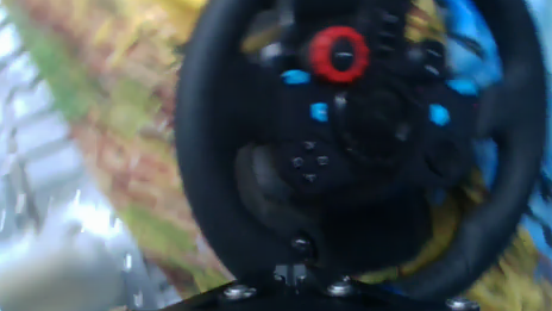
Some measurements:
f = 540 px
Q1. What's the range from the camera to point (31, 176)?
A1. 73.0 centimeters.

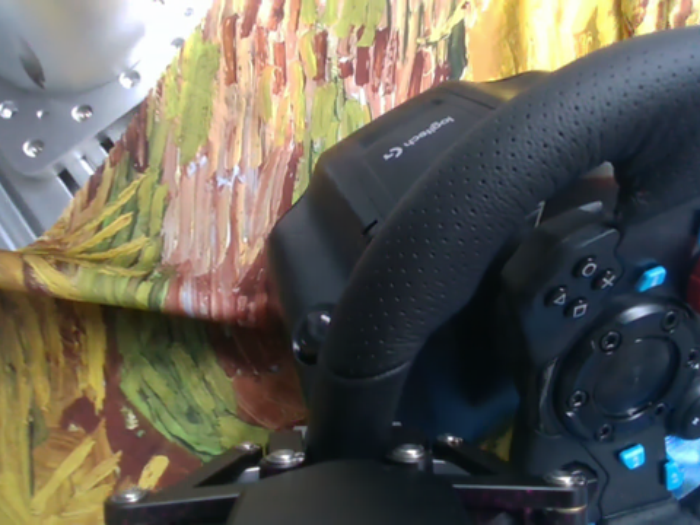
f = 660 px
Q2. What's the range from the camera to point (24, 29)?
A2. 48.3 centimeters.

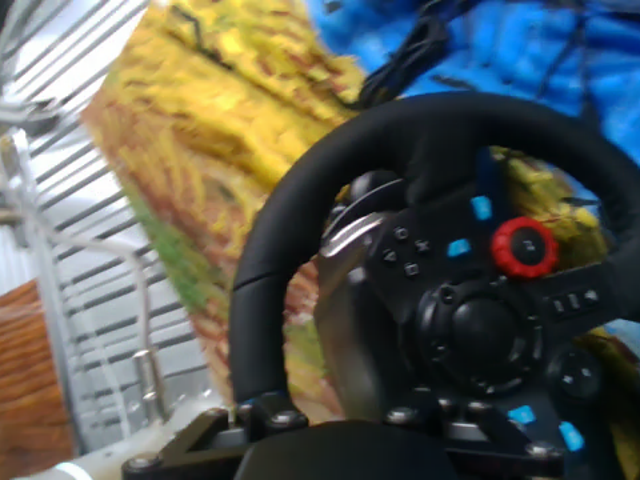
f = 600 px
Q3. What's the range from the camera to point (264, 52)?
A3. 60.3 centimeters.

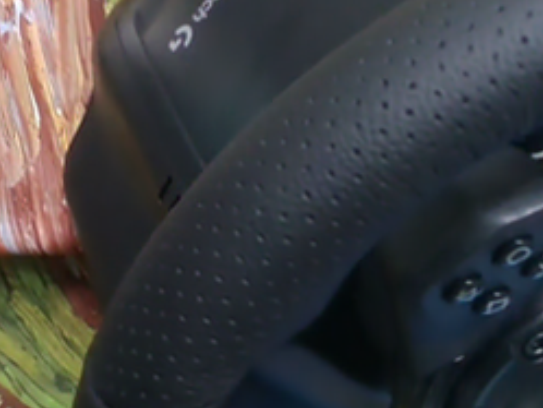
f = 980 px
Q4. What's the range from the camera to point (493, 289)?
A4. 23.3 centimeters.

